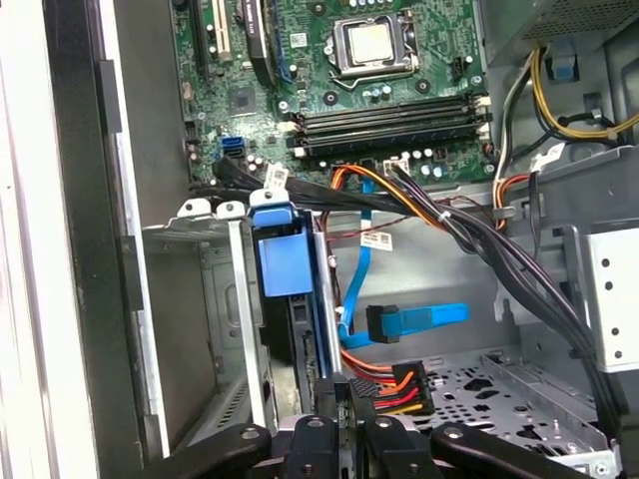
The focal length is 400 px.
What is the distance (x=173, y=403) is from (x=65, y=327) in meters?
0.182

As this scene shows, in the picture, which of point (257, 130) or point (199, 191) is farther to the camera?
point (257, 130)

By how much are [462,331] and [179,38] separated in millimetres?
339

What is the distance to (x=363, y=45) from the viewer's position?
1.032 ft

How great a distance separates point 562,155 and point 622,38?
0.531 feet

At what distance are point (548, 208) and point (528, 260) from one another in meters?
0.049

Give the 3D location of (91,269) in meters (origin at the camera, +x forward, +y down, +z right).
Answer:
(0.161, 0.010, -0.093)

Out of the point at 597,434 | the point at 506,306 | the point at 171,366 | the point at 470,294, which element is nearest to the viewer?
the point at 597,434

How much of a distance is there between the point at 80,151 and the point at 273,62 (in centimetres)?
16.7

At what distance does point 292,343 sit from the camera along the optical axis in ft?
0.596

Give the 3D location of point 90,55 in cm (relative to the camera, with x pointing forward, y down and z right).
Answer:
(16.2, -7.9, -9.4)

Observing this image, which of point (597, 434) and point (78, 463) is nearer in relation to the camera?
point (597, 434)

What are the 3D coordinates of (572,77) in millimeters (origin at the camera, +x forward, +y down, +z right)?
(327, -141, 213)

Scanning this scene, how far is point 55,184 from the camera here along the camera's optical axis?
34.1 cm

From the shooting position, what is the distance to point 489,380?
11.34 inches

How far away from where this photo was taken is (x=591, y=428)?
186 mm

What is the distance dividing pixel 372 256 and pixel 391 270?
0.020 metres

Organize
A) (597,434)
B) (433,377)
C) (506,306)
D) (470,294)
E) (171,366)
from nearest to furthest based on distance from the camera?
(597,434) < (171,366) < (506,306) < (433,377) < (470,294)

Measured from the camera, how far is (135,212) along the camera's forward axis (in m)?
0.167

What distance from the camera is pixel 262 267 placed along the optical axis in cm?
17.6

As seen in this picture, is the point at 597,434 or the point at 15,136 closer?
the point at 597,434

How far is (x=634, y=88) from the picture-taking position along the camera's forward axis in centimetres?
30.5

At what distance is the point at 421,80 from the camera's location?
0.318 m
